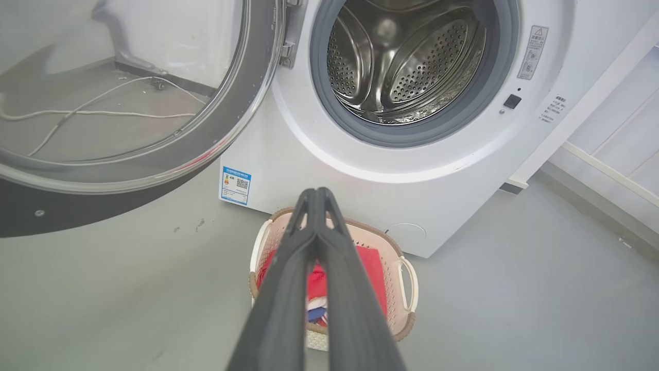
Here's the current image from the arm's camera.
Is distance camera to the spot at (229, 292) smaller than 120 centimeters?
Yep

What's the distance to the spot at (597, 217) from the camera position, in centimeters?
About 134.5 centimeters from the camera.

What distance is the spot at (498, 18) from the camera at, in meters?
Somewhere near 0.378 meters.

